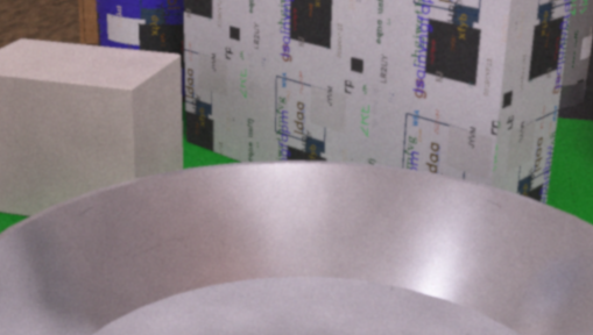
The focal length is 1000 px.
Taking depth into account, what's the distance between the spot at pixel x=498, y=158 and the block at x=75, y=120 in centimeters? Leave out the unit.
18.7
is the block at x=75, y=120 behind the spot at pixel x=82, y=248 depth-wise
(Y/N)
Y
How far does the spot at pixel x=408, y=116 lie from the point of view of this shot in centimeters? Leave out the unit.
45.3
